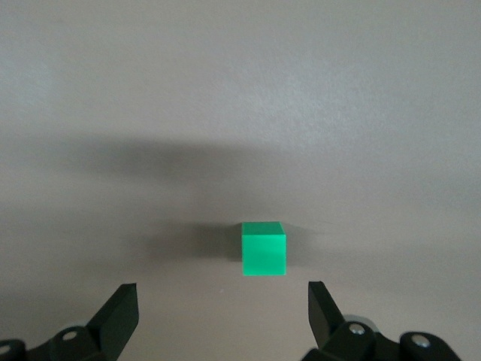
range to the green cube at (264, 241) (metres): 0.22
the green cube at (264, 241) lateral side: right
